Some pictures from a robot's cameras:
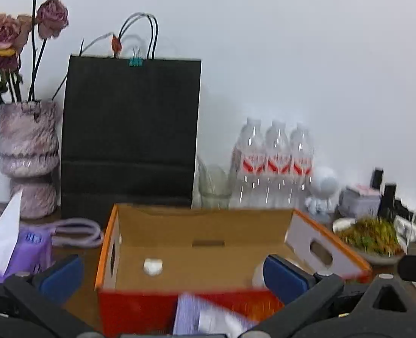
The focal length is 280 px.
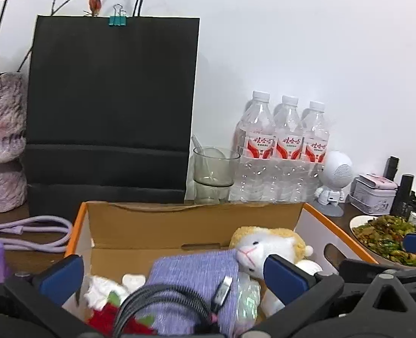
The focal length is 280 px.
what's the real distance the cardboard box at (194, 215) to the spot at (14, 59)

approximately 443 millimetres

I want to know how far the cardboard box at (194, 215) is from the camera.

approximately 380 millimetres

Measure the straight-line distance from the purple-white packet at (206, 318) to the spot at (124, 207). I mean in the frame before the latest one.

approximately 282 millimetres

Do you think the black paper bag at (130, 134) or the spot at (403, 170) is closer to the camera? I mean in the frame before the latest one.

the black paper bag at (130, 134)

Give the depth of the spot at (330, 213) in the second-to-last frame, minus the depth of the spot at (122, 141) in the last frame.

332 millimetres

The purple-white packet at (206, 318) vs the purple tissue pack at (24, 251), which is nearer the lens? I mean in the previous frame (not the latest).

the purple-white packet

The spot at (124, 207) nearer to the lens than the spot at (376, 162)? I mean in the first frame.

yes

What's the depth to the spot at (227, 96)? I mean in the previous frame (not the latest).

approximately 633 millimetres

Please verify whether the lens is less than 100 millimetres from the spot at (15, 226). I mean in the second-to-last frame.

no

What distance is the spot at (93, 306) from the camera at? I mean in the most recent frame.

approximately 227 millimetres

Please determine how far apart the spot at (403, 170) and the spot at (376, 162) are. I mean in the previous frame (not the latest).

approximately 149 millimetres

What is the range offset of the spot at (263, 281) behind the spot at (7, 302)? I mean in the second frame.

approximately 213 millimetres

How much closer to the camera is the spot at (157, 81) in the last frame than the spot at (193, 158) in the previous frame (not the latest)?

135 millimetres

